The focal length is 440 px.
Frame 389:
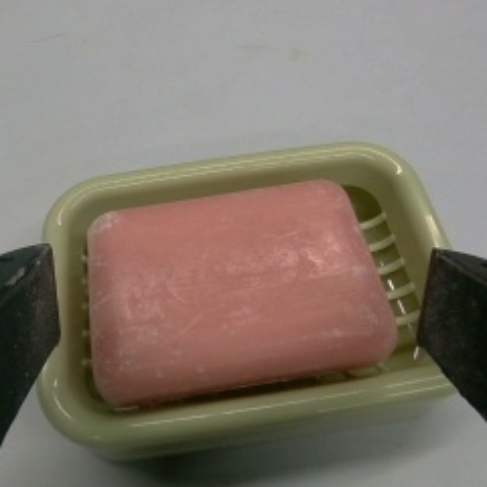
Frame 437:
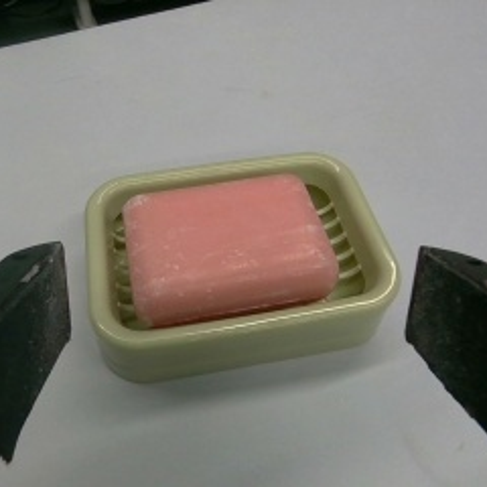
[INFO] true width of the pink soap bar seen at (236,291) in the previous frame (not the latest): 5.2 centimetres
